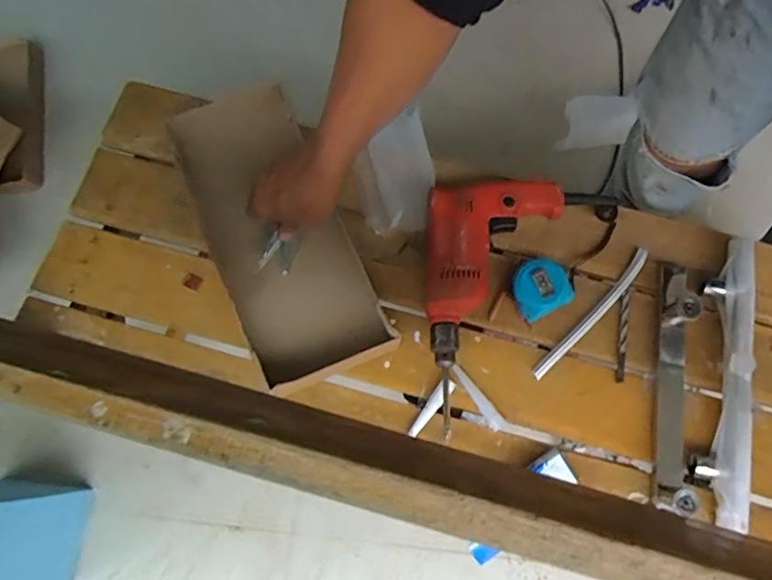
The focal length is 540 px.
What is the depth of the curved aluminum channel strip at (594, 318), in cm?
66.2
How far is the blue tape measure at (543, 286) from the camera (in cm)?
65.3
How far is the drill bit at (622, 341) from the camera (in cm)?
65.4
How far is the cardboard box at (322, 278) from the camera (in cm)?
65.2
